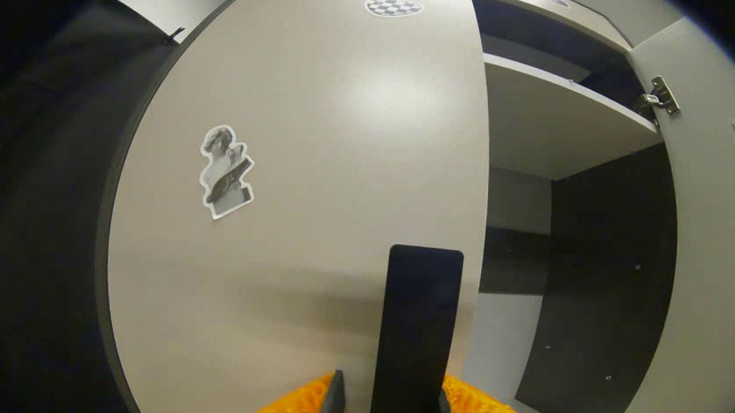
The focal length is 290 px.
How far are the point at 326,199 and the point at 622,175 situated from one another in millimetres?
351

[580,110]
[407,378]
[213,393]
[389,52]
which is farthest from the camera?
[580,110]

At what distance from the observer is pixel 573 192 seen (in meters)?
0.350

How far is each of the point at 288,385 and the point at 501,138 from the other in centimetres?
34.3

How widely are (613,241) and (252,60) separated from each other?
1.375 feet

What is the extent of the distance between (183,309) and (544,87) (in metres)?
0.319

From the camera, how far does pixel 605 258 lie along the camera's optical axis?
0.842 feet

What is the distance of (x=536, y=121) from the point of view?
0.813 ft

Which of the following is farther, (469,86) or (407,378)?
(469,86)

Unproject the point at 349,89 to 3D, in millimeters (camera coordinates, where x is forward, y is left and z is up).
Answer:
(152, 11, 78)

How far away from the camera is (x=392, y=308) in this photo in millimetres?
99

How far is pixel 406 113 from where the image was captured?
0.148 metres

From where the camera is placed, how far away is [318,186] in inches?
5.49

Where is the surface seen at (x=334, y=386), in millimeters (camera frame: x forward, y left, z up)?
(106, 18, -94)

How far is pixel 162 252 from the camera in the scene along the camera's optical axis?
0.438ft

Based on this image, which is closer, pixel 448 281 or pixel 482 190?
pixel 448 281

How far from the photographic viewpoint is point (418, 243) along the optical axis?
0.434 feet

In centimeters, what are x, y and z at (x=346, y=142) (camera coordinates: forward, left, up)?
(14.4, 1.1, 3.8)

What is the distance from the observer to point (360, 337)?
0.123 meters

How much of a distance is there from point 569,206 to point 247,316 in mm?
446

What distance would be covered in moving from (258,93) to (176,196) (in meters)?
0.084

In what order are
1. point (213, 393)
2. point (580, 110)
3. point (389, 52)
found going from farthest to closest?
1. point (580, 110)
2. point (389, 52)
3. point (213, 393)

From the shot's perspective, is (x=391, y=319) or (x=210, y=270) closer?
(x=391, y=319)
